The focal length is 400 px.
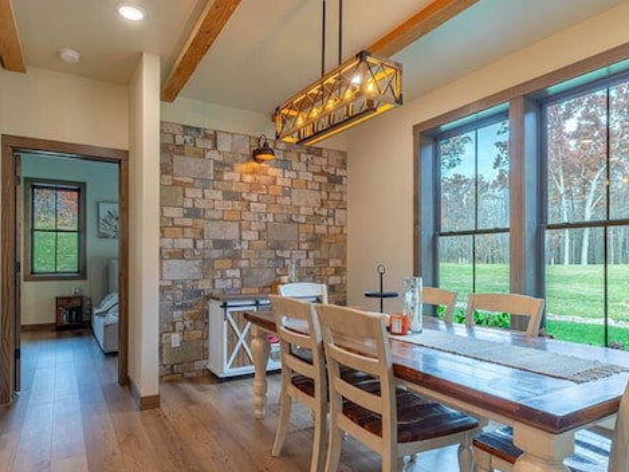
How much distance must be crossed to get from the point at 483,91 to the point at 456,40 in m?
0.62

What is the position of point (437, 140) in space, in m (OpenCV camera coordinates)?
(1.22, -0.95, 4.18)

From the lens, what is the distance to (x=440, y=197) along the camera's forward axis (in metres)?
4.14

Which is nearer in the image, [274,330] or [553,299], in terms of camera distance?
[274,330]

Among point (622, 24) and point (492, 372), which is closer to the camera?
point (492, 372)

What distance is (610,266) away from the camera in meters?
2.90

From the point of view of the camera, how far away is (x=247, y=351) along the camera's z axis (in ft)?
12.5

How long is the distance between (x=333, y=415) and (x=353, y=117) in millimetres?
1582

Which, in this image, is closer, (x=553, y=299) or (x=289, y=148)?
(x=553, y=299)

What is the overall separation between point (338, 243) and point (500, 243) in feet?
6.38

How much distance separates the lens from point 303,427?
2764mm

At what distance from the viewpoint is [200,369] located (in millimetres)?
3950

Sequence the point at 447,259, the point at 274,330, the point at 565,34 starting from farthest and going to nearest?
the point at 447,259
the point at 565,34
the point at 274,330

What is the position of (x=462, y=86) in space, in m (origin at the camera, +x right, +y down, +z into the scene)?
(1.30, -1.32, 3.75)

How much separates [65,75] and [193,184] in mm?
1428

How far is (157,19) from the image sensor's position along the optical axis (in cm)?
273

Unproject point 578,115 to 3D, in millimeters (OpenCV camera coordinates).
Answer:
(1914, -868, 3134)

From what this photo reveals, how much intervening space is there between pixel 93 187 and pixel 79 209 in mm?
447

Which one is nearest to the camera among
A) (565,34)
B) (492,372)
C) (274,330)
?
(492,372)

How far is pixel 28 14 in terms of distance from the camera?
257 cm

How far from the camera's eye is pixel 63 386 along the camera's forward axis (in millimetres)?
3460

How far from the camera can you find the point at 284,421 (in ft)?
7.74

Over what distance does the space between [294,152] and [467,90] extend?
189 cm
